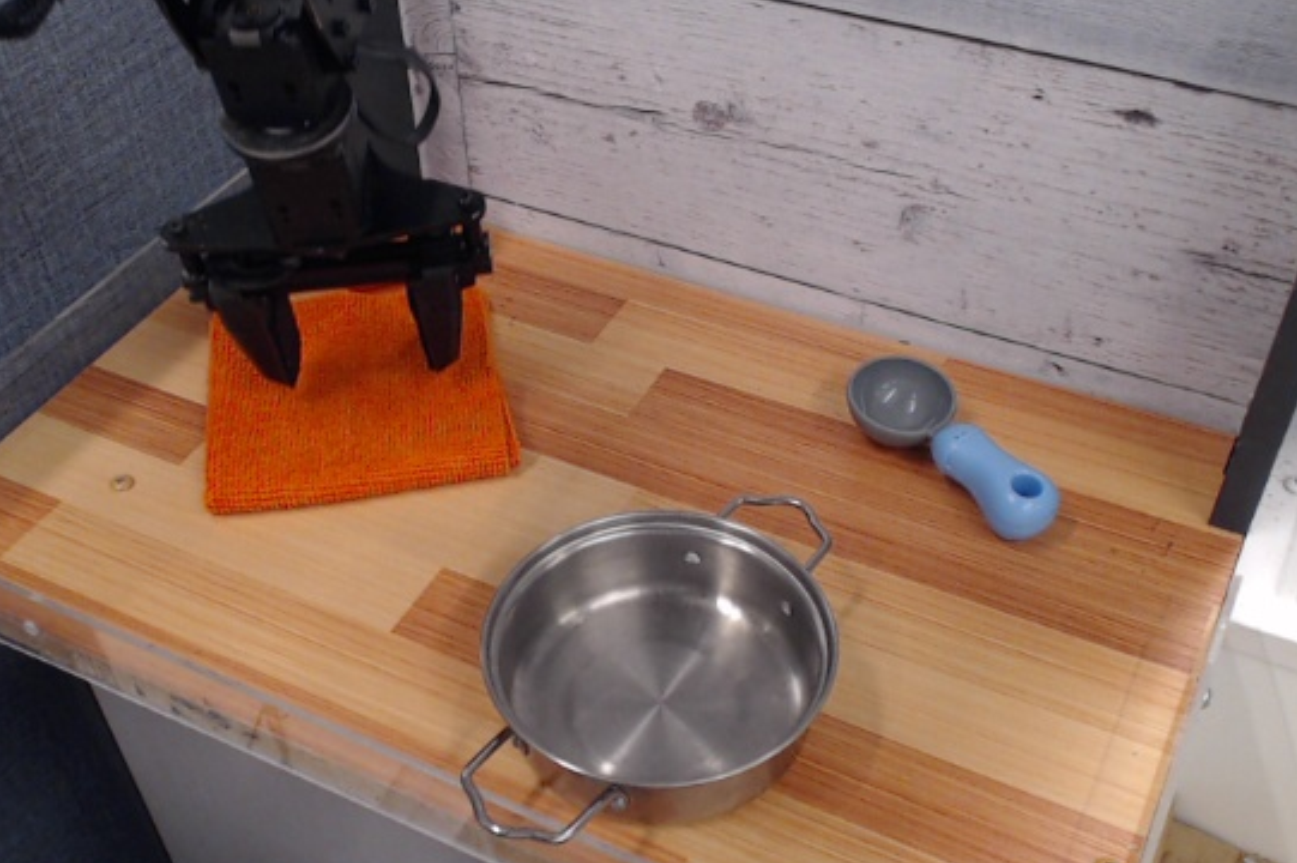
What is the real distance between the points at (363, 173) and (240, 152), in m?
0.053
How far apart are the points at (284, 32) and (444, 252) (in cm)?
9.7
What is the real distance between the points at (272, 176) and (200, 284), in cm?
6.2
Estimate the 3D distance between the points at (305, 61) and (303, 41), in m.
0.006
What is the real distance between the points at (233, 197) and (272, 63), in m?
0.080
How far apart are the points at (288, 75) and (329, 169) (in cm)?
3.6
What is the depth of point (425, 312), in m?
0.482
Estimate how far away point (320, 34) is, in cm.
40.5
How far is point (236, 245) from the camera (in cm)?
45.8
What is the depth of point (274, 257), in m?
0.479
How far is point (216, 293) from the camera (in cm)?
46.9
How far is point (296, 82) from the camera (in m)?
0.404
